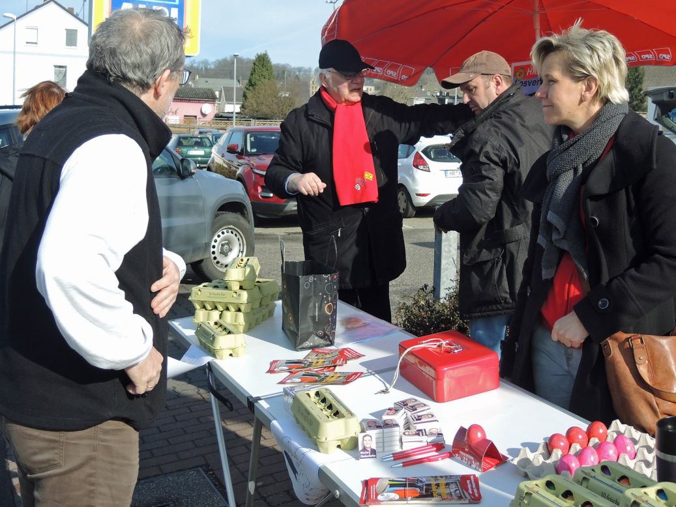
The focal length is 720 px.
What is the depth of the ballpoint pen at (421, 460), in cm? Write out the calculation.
Edge pixels: (392, 466), (451, 454)
Actual size parallel to the image plane ≈ 16.4 cm
Size in pixels = sqrt((451 - 392)^2 + (466 - 454)^2) = 60 px
Distance = focal length * actual size / size in pixels = 720 * 16.4 / 60 = 196.8 cm
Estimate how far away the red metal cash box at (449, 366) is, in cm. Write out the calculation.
Edge pixels: (399, 367), (499, 367)
Actual size parallel to the image plane ≈ 33.2 cm
Size in pixels = 499 - 399 = 100 px
Distance = focal length * actual size / size in pixels = 720 * 33.2 / 100 = 239.0 cm
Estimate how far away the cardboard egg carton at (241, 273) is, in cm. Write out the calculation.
Edge pixels: (225, 273), (259, 273)
Actual size parallel to the image plane ≈ 15.1 cm
Size in pixels = 259 - 225 = 34 px
Distance = focal length * actual size / size in pixels = 720 * 15.1 / 34 = 319.8 cm
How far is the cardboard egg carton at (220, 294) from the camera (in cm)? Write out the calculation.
Edge pixels: (190, 294), (260, 298)
Actual size parallel to the image plane ≈ 31.2 cm
Size in pixels = sqrt((260 - 190)^2 + (298 - 294)^2) = 70 px
Distance = focal length * actual size / size in pixels = 720 * 31.2 / 70 = 320.9 cm
